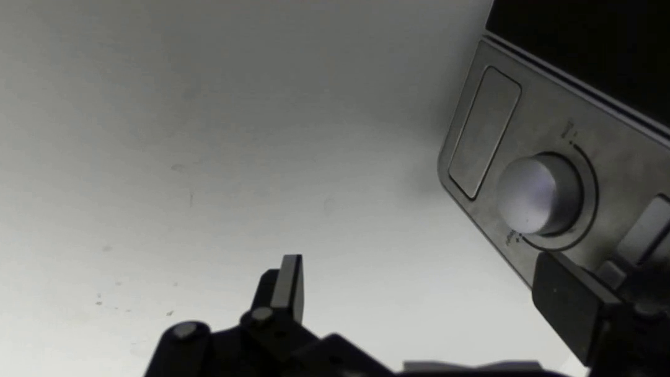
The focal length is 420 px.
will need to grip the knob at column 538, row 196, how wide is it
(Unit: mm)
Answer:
31 millimetres
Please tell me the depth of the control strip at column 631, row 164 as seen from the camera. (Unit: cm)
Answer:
13.5 centimetres
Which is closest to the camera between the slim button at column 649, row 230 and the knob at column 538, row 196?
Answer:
The slim button
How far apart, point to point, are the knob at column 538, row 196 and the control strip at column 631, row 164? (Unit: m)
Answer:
0.030 metres
